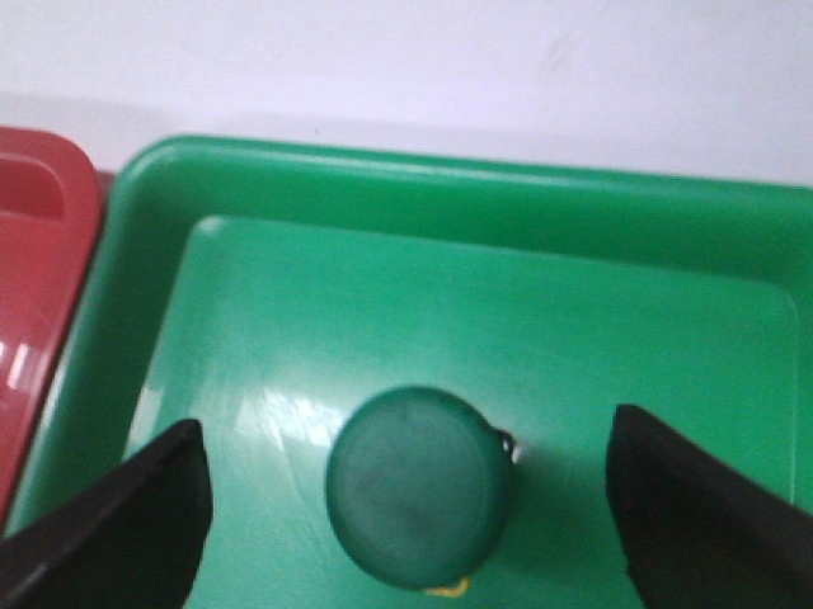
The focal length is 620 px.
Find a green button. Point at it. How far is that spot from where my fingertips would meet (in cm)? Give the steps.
Where the fingertips would meet: pixel (418, 461), depth ≈ 11.7 cm
Green button: pixel (419, 468), depth ≈ 12.9 cm
Forward = object depth - fingertip depth = 12.9 - 11.7 = 1.2 cm
Right of the fingertips ≈ 0.1 cm
Down from the fingertips ≈ 0.5 cm
Distance = √(forward² + right² + down²) = √(1.2² + 0.1² + 0.5²) = 1.3 cm
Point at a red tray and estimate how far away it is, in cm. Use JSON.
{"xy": [48, 183], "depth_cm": 23.5}
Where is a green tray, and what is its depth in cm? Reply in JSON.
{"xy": [551, 297], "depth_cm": 21.4}
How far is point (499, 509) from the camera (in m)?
0.126
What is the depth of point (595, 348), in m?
0.207
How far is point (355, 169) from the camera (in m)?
0.212
